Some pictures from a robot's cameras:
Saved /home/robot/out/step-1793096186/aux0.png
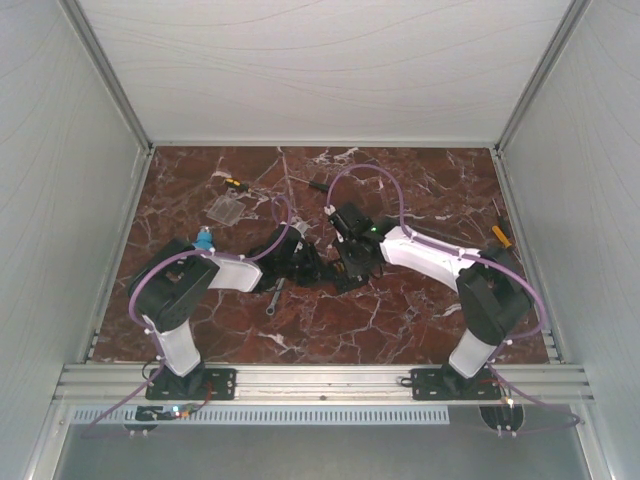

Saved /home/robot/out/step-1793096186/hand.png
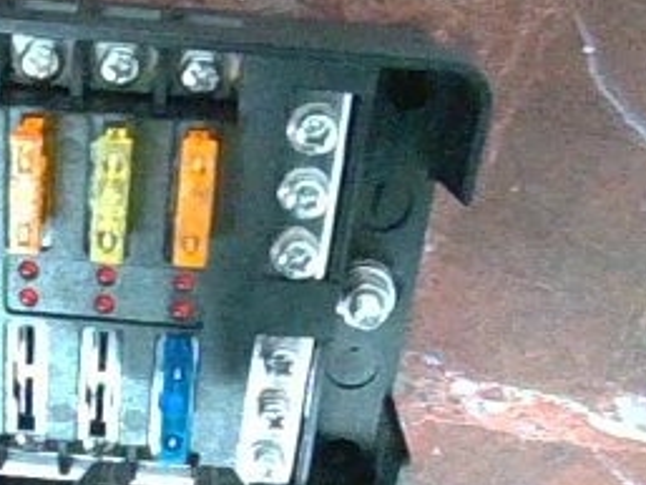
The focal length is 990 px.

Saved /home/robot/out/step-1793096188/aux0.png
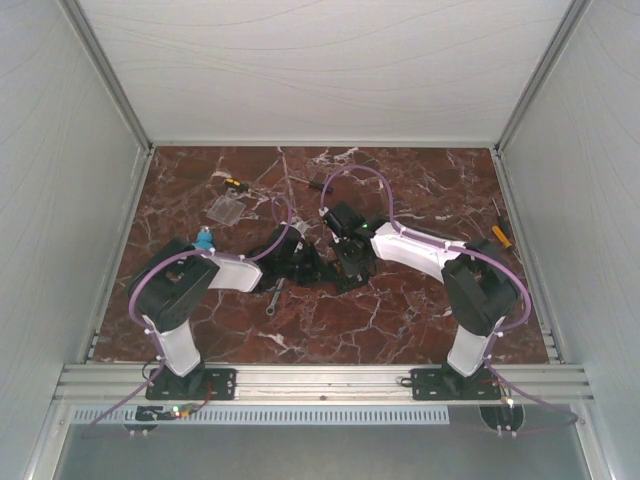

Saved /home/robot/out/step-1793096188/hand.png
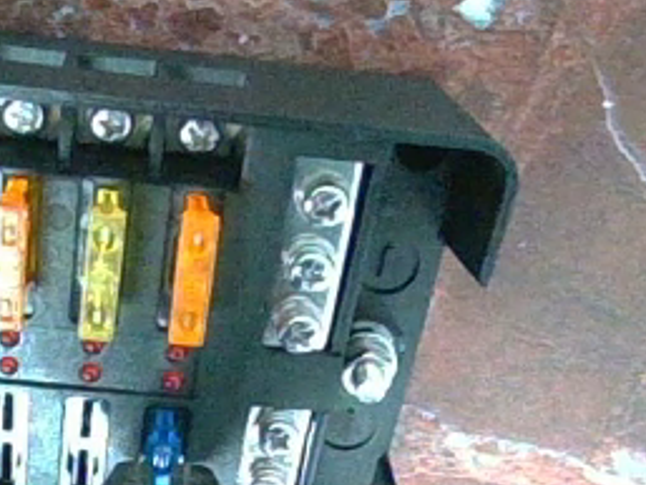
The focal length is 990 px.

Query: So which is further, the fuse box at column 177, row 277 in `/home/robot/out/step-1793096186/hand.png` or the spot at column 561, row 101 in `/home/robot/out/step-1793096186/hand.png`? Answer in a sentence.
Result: I'd go with the spot at column 561, row 101 in `/home/robot/out/step-1793096186/hand.png`.
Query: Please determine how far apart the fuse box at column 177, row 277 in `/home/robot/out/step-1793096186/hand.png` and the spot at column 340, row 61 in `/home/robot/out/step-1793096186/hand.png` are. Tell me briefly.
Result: approx 4.2 centimeters
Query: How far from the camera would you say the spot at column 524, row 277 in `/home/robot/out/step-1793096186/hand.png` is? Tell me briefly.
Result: Close to 19.0 centimeters.
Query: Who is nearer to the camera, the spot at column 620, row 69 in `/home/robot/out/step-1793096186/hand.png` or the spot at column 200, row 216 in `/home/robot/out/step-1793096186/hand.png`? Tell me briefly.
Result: Going with the spot at column 200, row 216 in `/home/robot/out/step-1793096186/hand.png`.
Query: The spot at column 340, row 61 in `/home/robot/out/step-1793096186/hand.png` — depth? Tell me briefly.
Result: Maybe 14.0 centimeters.
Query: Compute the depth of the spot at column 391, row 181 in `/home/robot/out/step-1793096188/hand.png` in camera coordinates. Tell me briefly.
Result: Depth: 14.7 centimeters.
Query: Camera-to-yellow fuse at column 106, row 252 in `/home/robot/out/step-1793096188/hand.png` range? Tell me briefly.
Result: Around 13.3 centimeters.
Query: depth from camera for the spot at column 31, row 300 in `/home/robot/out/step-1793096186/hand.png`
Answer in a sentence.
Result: Its depth is about 15.4 centimeters.
